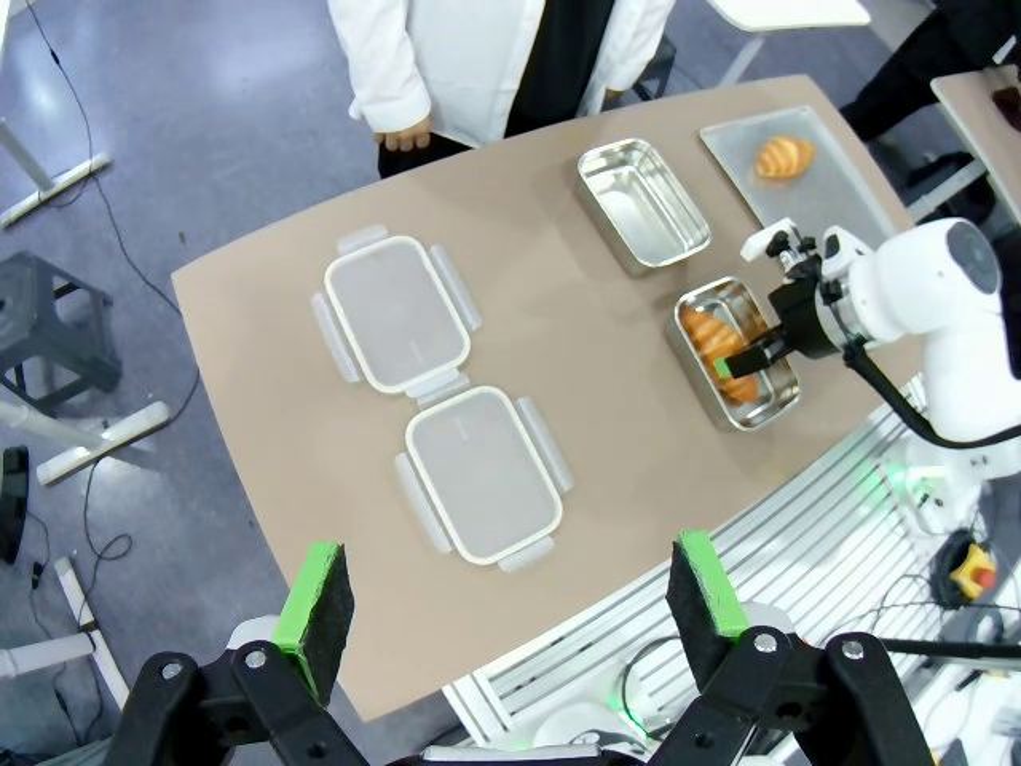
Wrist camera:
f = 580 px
(1) With the lid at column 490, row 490 as the goal, is the required motion of the croissant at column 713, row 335 to the left or to the right in the image? Answer in JSON.
Solution: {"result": "left"}
(2) From the croissant, which vertical direction in the image leads to the container at column 635, row 200? Say up or down. Answer in JSON.
Solution: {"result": "up"}
(3) Would the gripper, opening to 30 centimetres, be too small for the lid? Answer in JSON.
Solution: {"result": false}
